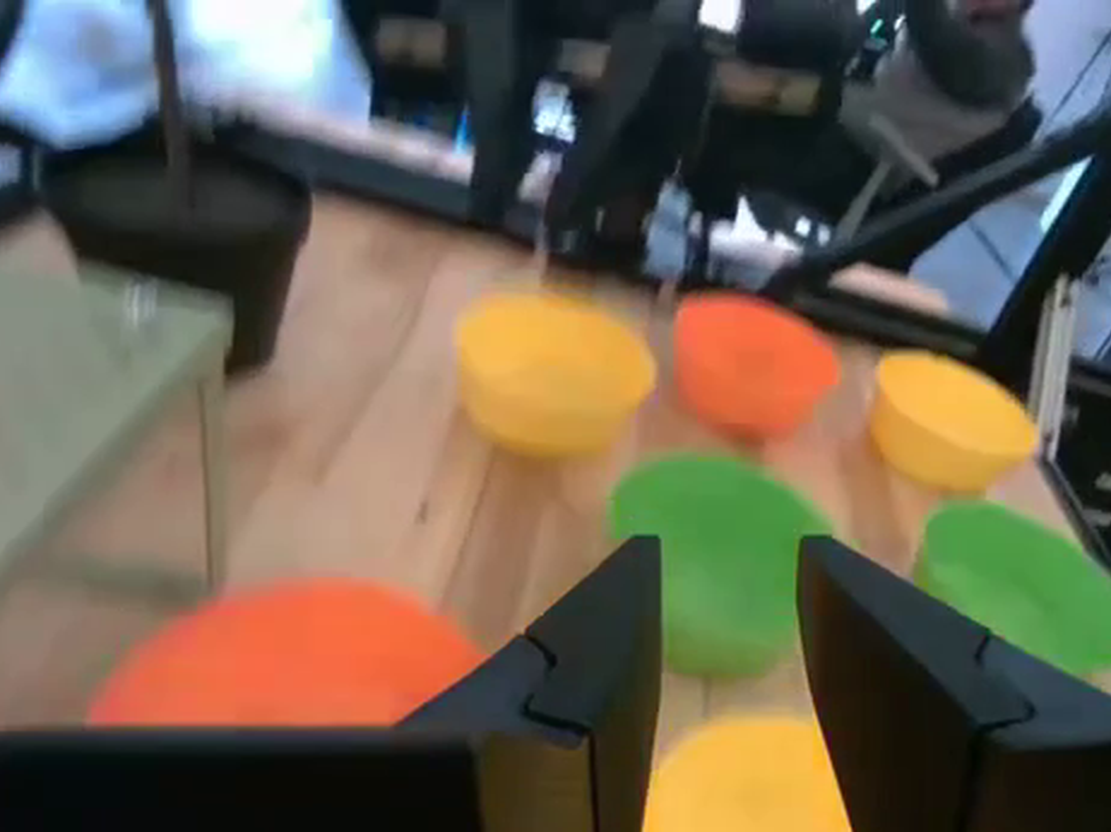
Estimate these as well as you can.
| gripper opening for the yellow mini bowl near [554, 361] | 115mm |
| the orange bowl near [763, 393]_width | 109mm |
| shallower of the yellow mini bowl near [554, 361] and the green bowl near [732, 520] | the green bowl |
